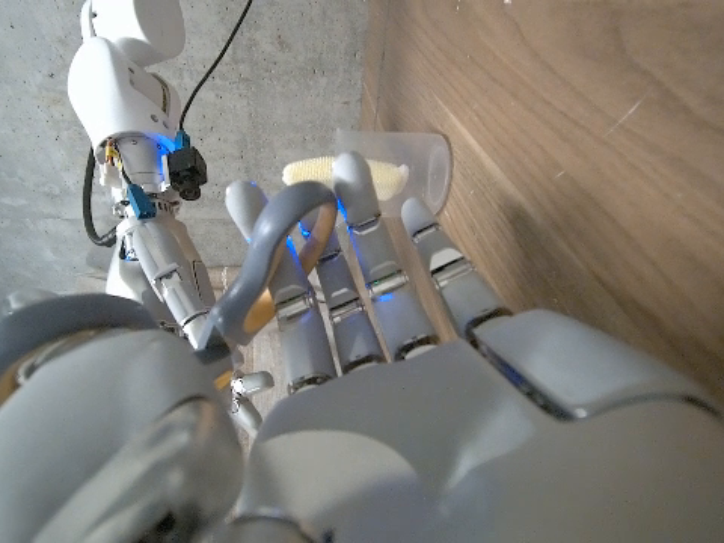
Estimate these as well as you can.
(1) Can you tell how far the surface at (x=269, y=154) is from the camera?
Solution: 87.4cm
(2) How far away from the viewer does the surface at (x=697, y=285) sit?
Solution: 11.8cm
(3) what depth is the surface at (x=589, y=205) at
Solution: 15.9cm
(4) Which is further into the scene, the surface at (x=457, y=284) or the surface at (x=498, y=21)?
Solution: The surface at (x=498, y=21)
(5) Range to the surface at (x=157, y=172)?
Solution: 29.0cm
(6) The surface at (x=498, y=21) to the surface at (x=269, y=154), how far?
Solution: 73.7cm
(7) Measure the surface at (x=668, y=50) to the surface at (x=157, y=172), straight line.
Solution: 33.3cm
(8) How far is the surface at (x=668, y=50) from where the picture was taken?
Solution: 12.8cm
